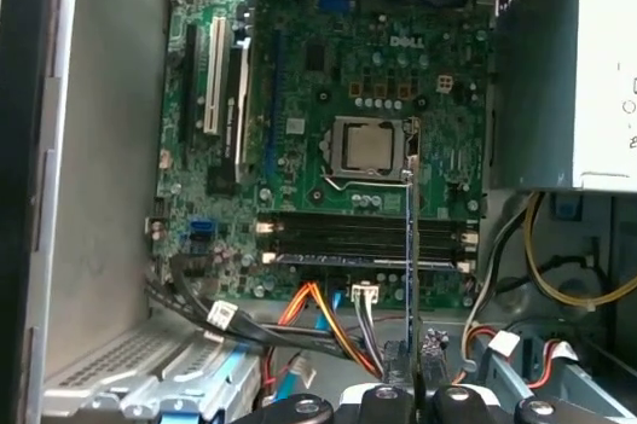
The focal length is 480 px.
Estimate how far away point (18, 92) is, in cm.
20.1
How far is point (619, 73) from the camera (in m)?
0.228
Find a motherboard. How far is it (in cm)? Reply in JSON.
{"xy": [302, 93], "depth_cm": 36.3}
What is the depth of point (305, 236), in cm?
35.2
